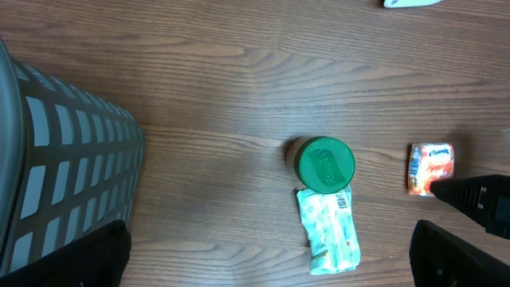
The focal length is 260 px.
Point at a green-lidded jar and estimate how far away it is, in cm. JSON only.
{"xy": [319, 159], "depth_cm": 29.4}
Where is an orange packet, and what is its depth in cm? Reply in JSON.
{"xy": [431, 163], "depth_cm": 36.1}
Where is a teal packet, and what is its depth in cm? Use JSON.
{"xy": [324, 208], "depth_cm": 35.7}
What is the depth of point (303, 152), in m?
0.291
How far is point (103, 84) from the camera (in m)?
0.360
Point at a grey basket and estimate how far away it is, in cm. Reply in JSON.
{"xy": [73, 140], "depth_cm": 15.8}
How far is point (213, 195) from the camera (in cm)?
37.4
